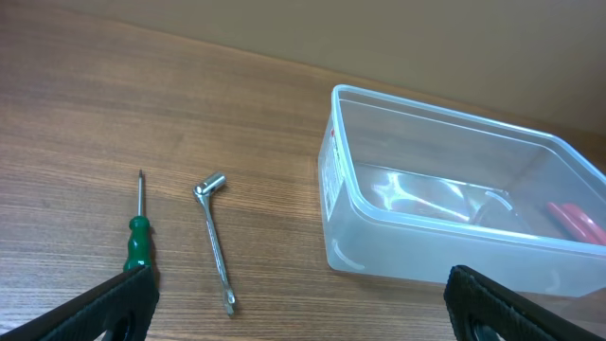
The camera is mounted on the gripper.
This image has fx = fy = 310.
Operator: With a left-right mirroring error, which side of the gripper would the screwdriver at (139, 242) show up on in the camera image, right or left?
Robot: right
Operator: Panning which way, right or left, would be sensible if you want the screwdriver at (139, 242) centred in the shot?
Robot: left
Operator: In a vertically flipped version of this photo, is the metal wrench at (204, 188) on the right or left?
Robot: left
